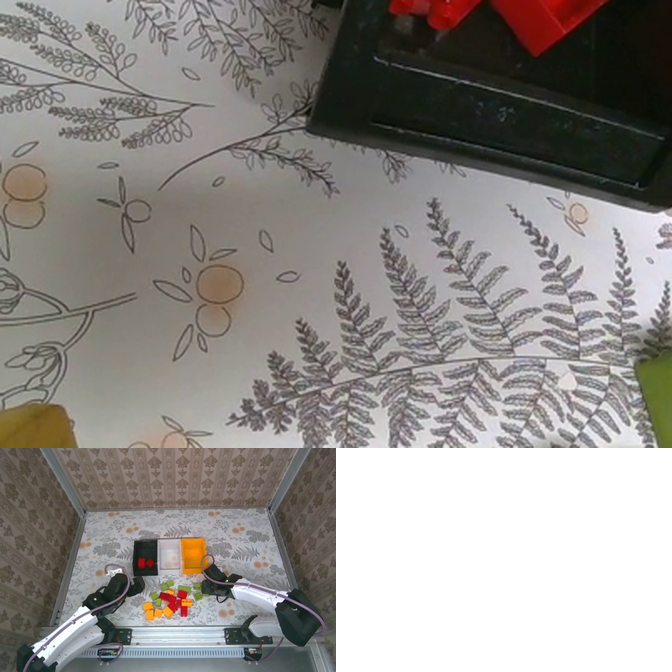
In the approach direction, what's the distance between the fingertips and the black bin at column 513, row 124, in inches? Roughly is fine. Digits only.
4

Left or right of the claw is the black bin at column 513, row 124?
right

